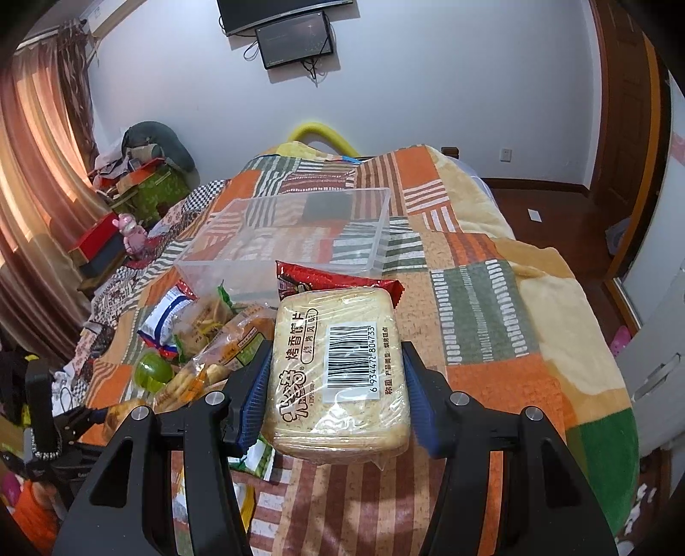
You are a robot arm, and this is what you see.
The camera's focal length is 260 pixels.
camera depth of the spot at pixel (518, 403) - 15.8 centimetres
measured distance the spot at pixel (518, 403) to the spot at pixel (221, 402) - 21.0 centimetres
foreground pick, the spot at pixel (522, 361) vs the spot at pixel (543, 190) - the spot at pixel (522, 361)
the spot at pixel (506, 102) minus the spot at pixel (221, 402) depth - 100.4 centimetres
